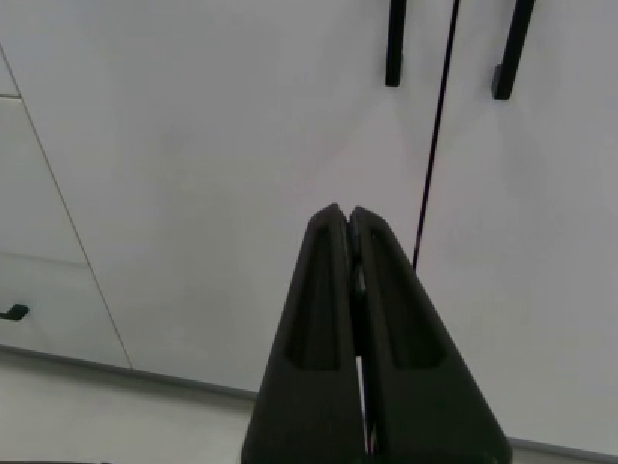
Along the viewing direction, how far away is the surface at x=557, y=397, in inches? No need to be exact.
21 inches
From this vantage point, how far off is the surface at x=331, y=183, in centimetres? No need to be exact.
44 centimetres
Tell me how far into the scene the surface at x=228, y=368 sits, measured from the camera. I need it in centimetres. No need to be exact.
67 centimetres
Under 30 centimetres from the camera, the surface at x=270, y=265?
Nope
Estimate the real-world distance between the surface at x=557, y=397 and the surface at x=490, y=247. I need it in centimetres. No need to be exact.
24 centimetres
